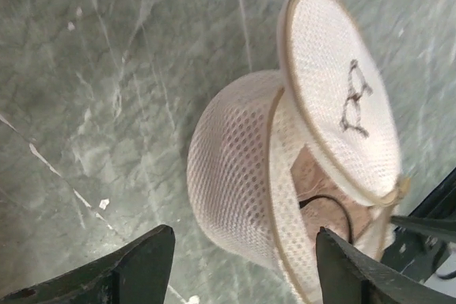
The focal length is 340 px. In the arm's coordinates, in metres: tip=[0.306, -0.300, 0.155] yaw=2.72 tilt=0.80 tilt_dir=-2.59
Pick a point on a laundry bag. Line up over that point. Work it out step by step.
Laundry bag: at (260, 146)
Spot straight below the gripper: (160, 173)
Error right in the image: about 0.035 m
Error up in the image: about 0.030 m
Image right, in the arm's axes = (cos(yaw), sin(yaw)) = (cos(2.72), sin(2.72)) = (-0.912, 0.409)
Image up, in the arm's axes = (-sin(yaw), cos(yaw)) = (-0.409, -0.912)
Move = error right * image right + error up * image up = 0.035 * (-0.912, 0.409) + 0.030 * (-0.409, -0.912) = (-0.044, -0.013) m
Target = tip + move = (0.306, -0.300) + (-0.044, -0.013) = (0.262, -0.313) m
Distance to move = sqrt((-0.044)^2 + (-0.013)^2) = 0.046 m
Lined up before the move (within 0.02 m)? 0.046 >= 0.02, so no
